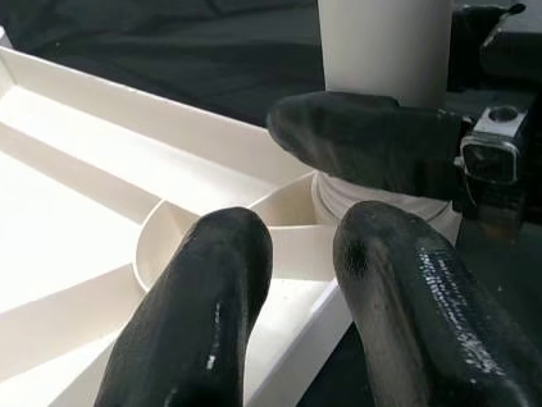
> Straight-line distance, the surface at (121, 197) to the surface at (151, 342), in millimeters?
184 mm
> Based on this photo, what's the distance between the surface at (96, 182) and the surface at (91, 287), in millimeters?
79 mm
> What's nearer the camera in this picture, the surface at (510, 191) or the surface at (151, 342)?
the surface at (151, 342)
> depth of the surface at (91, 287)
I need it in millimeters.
183 mm
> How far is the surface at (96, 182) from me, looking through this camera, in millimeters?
248 mm
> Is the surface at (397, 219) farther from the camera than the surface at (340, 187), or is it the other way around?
the surface at (340, 187)
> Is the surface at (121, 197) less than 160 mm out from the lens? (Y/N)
N
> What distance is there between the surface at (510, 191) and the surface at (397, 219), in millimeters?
49 mm
